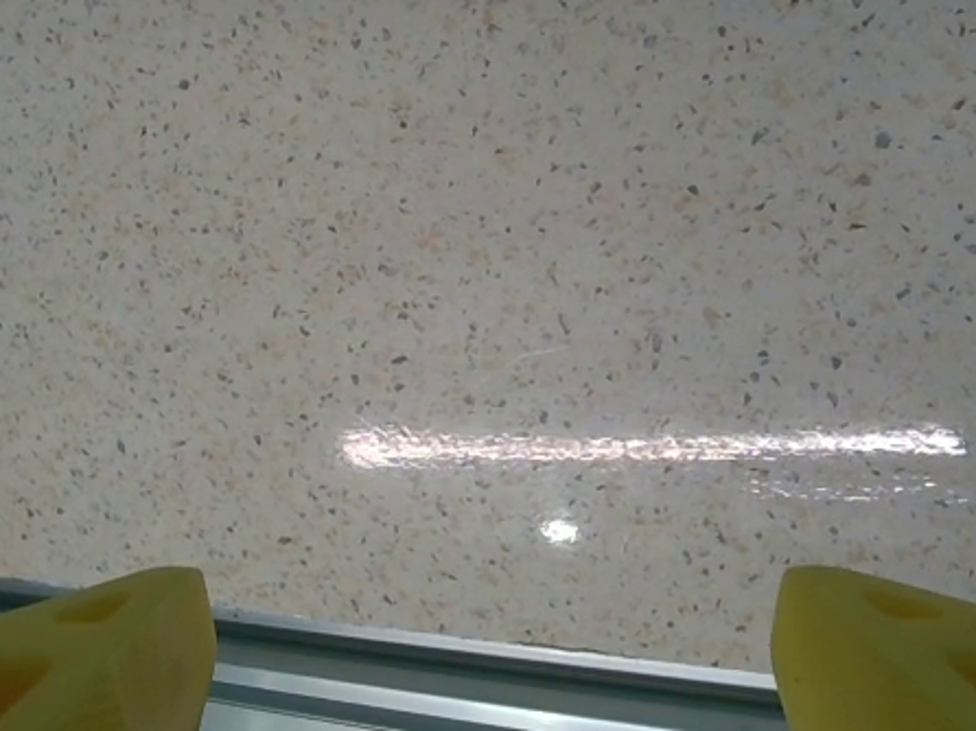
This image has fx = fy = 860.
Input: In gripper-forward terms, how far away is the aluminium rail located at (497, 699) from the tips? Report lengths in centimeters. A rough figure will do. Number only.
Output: 13
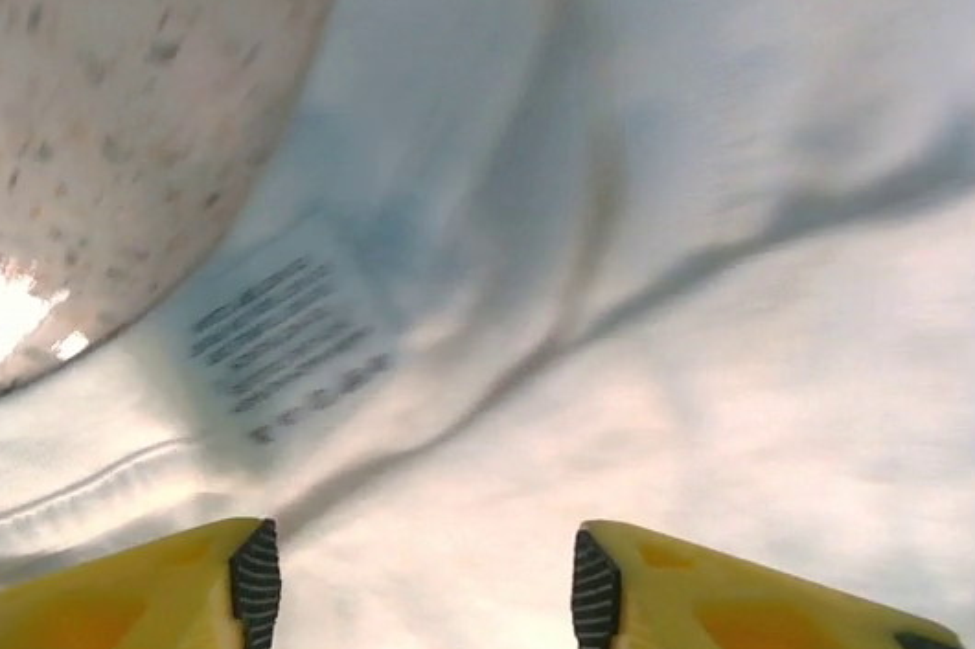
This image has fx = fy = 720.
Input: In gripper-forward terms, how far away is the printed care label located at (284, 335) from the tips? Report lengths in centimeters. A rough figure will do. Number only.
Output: 3
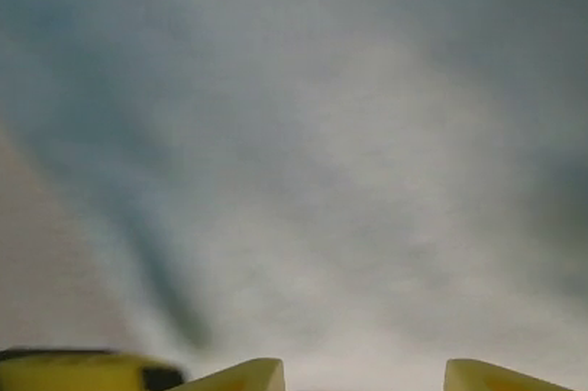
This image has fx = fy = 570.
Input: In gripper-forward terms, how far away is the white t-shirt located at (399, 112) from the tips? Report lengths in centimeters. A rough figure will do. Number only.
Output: 9
